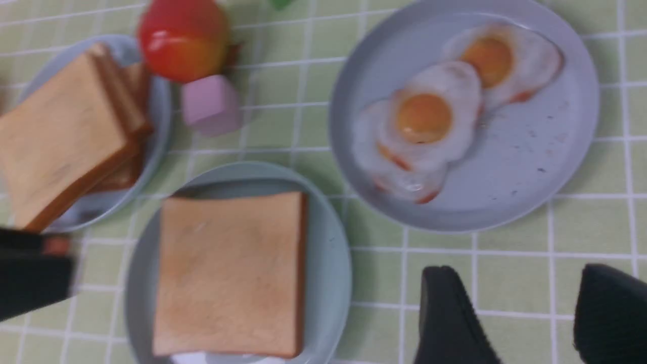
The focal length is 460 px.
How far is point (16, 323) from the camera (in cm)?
42.4
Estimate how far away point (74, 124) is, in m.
0.39
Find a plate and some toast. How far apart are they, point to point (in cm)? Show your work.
Plate: pixel (526, 153), depth: about 32.1 cm
Toast: pixel (232, 243), depth: about 35.2 cm
Offset in the image plane: about 22.2 cm
Depth offset = 35.2 - 32.1 = 3.1 cm
Distance = sqrt(offset in the image plane^2 + depth offset^2) = sqrt(22.2^2 + 3.1^2) = 22.4 cm
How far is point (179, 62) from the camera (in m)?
0.37
